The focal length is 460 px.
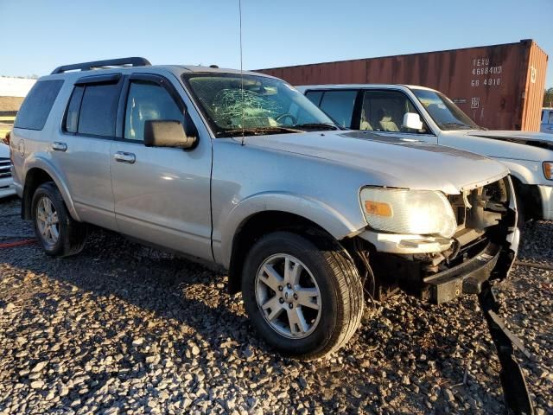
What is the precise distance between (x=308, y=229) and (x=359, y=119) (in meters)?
3.87

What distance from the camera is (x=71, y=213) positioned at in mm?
4367

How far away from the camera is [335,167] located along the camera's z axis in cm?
255

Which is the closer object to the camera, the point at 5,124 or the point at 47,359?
the point at 47,359

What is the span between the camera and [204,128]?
3.15m

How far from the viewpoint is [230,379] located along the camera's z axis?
2.60m

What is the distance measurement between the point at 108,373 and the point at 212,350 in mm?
626

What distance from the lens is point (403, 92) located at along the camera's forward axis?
19.3ft

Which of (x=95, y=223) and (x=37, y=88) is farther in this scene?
(x=37, y=88)

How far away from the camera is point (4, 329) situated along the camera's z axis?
313 cm

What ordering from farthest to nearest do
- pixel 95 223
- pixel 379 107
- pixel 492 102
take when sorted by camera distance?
pixel 492 102 → pixel 379 107 → pixel 95 223

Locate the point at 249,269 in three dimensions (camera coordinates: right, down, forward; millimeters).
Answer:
(-173, 392, 2918)

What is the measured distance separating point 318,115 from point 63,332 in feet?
8.51

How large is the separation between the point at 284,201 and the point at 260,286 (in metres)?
0.63

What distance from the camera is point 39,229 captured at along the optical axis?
15.9 feet

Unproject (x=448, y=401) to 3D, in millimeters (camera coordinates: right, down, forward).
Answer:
(917, 1032, 2447)

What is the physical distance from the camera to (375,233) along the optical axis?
7.81 feet

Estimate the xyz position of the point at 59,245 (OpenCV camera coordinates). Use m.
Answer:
(-2.14, 0.38, 4.52)

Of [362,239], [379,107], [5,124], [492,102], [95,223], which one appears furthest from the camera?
[5,124]

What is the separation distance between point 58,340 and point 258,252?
4.72 ft

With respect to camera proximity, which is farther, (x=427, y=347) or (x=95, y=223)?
(x=95, y=223)

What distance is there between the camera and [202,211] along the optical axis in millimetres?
3133

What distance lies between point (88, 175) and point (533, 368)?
3.63m
